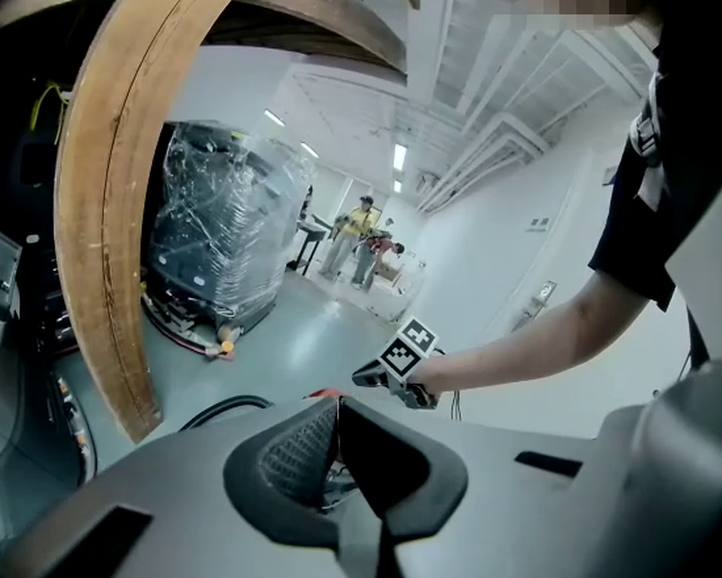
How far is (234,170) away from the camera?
585mm

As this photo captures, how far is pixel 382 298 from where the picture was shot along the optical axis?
11.081 ft

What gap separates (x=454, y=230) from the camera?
303.4 centimetres

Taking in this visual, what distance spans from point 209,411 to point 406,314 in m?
3.082

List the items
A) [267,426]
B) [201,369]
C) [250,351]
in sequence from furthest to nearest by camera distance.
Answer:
[250,351], [201,369], [267,426]

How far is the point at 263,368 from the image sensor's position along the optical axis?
3.315ft

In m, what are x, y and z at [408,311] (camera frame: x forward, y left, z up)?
(3.248, -0.795, -0.375)

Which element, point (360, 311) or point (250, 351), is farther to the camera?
point (360, 311)

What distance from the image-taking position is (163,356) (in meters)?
0.672

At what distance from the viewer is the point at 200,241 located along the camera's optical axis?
667mm

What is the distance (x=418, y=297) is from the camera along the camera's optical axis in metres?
3.210

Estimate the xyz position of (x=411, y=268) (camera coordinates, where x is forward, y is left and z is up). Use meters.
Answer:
(4.015, -1.029, 0.417)

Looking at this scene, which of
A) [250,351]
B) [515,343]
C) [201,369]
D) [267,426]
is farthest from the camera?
[250,351]

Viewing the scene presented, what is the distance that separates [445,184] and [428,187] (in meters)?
0.895

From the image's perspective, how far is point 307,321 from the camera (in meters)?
1.699

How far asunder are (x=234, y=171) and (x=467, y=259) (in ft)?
7.275

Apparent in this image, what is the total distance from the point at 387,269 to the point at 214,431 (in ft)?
13.333

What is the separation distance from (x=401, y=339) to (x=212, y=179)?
83.4cm

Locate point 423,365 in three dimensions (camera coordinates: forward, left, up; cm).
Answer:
(32.9, -11.1, -13.3)

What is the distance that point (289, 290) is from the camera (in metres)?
1.974

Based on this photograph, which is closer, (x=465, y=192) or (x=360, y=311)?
(x=360, y=311)

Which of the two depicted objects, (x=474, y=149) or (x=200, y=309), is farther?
(x=474, y=149)

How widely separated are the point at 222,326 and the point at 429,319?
6.790 ft
